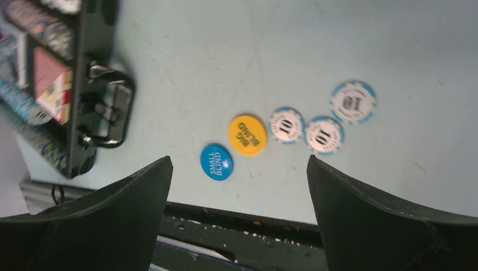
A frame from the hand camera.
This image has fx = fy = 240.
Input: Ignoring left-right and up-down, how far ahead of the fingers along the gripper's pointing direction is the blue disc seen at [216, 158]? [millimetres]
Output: 97 millimetres
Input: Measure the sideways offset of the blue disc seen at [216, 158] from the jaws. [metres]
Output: 0.030 metres left
